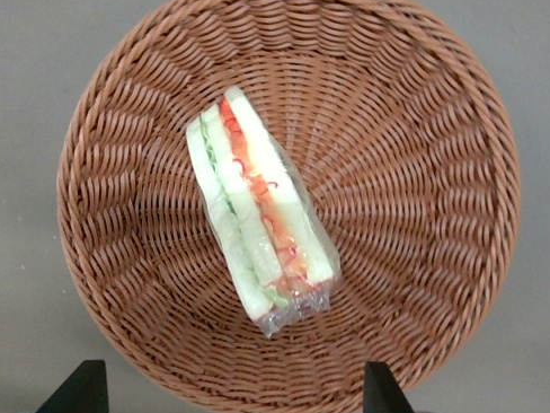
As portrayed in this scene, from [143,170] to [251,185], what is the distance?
0.114 metres

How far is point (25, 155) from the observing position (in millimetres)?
322

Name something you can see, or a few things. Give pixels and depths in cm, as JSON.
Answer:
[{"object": "basket", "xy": [416, 176], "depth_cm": 31.2}]

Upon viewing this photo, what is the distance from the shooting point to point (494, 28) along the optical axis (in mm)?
314

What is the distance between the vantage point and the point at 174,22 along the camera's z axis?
0.841 feet

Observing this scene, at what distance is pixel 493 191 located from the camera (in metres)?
0.277

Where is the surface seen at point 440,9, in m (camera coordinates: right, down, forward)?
(0.115, -0.137, 0.312)

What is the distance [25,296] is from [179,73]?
212 millimetres

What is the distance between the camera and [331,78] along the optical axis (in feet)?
0.993

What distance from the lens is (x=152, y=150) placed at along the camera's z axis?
31.1cm

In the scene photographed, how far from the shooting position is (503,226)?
27.2cm

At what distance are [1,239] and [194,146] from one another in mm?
183

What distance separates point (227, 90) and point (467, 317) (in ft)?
0.704

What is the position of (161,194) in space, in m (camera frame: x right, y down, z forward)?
(-0.082, -0.008, 0.314)

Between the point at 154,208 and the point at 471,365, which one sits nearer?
the point at 154,208

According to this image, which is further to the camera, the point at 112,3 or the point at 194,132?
the point at 112,3

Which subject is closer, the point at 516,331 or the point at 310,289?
the point at 310,289

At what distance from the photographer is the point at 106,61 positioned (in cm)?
26.0
